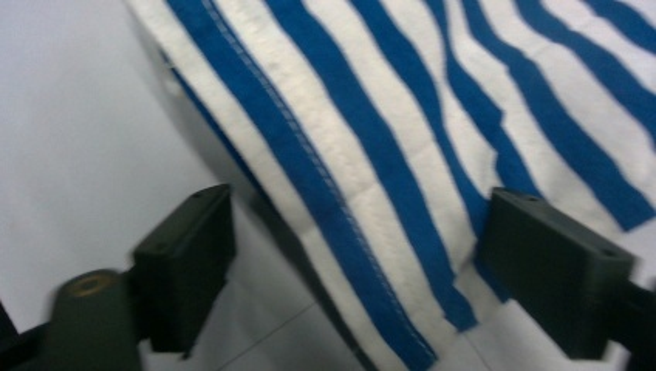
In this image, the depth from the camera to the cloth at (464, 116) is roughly 9.2 cm.
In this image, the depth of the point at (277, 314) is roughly 10.0 cm.
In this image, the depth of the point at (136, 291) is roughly 6.0 cm.
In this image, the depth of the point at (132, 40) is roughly 11.5 cm.
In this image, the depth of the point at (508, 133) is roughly 9.4 cm.
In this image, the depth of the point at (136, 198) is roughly 10.6 cm.
